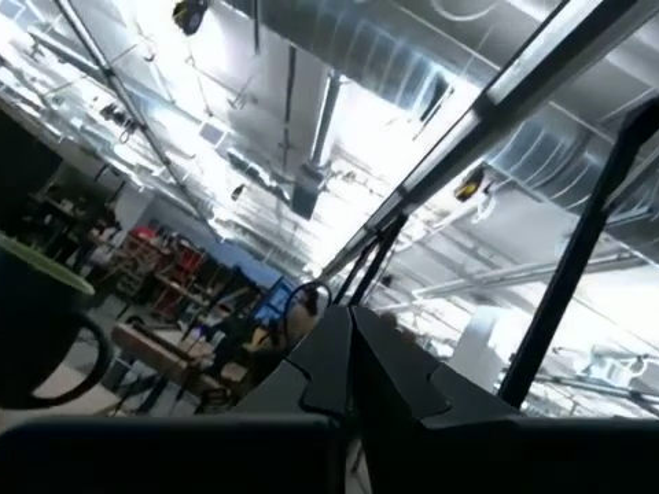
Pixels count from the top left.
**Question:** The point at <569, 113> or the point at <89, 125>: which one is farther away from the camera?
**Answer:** My answer is the point at <89, 125>.

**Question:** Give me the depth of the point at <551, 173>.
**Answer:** Roughly 8 feet from the viewpoint.

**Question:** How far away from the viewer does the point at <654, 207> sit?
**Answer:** Estimated at 8 feet.

